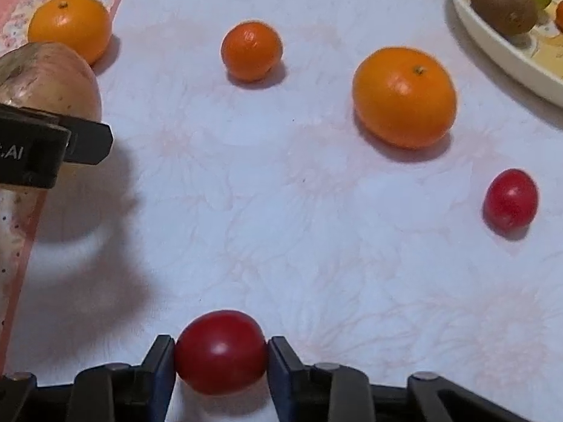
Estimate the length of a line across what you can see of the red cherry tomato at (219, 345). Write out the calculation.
Real span ~ 2.7 cm
Opposite edges: (214, 311), (227, 394)
Span in the image = sqrt((227 - 214)**2 + (394 - 311)**2) = 84 px
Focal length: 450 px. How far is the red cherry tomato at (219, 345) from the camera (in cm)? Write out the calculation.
Depth = focal length * real span / span in the image = 450 * 2.7 / 84 = 14.5 cm
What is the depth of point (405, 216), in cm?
21.6
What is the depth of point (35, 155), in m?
0.122
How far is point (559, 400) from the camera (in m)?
0.161
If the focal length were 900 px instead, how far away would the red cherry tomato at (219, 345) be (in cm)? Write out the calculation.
Depth = focal length * real span / span in the image = 900 * 2.7 / 84 = 28.9 cm
